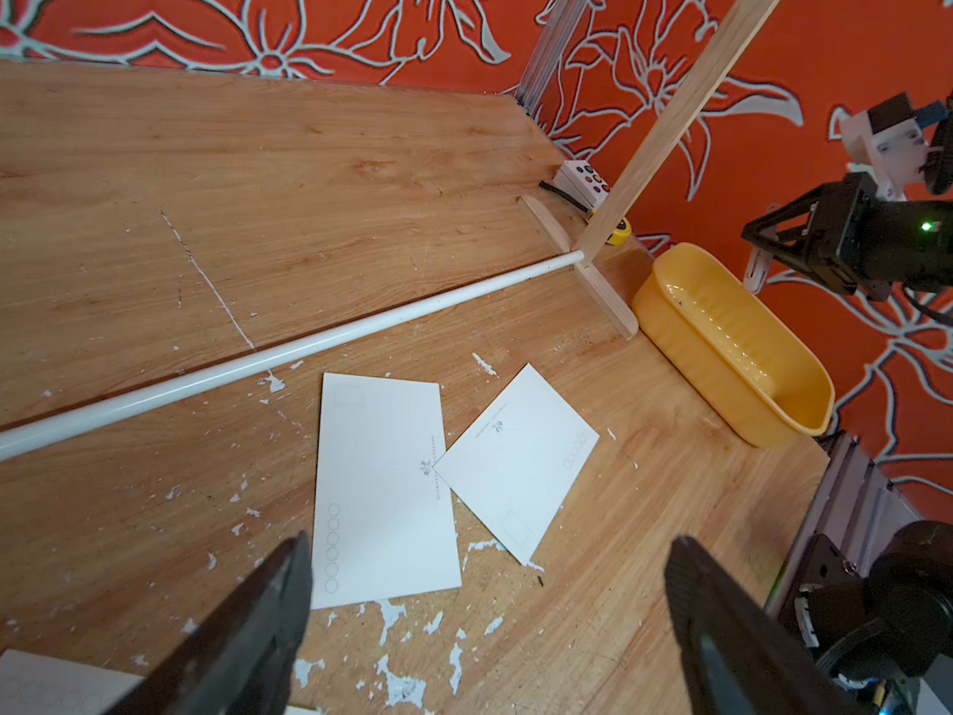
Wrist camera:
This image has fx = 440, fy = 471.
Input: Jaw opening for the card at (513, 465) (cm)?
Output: Probably around 9.3 cm.
